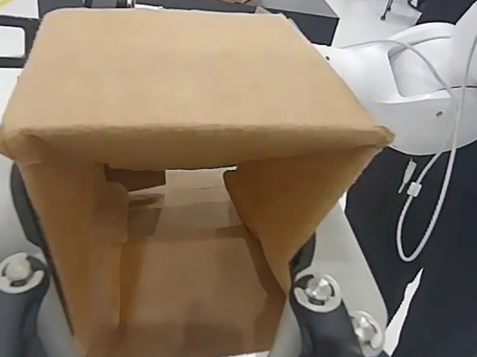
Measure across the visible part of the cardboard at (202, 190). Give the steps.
Real span ≈ 6.8 cm
Endpoints: (27, 190), (345, 190)
Span in the image = 345 - 27 = 318 px
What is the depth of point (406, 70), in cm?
38.2
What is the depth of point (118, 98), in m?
0.09
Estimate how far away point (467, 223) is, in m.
0.61
